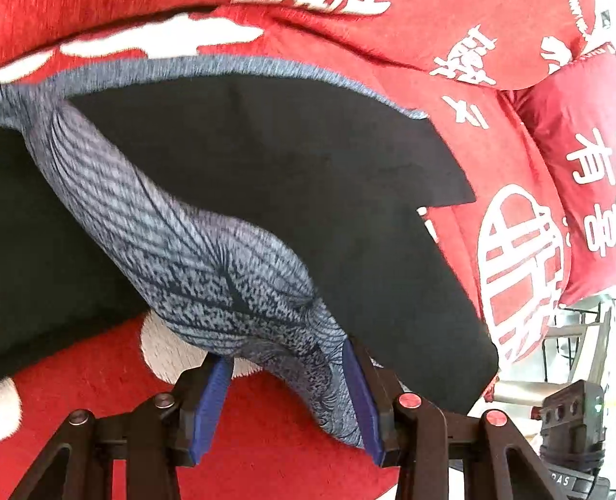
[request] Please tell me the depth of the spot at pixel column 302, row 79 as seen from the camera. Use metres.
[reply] It's about 0.191 metres away.
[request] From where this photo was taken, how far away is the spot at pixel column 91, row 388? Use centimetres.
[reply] The spot at pixel column 91, row 388 sits about 9.5 centimetres away.
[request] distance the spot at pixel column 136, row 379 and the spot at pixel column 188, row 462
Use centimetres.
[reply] roughly 6.9 centimetres
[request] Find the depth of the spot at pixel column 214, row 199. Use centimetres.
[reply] Somewhere near 13.8 centimetres.
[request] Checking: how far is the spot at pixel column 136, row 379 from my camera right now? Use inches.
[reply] I'd estimate 4.2 inches.
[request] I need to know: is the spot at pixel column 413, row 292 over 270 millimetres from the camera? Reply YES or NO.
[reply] NO
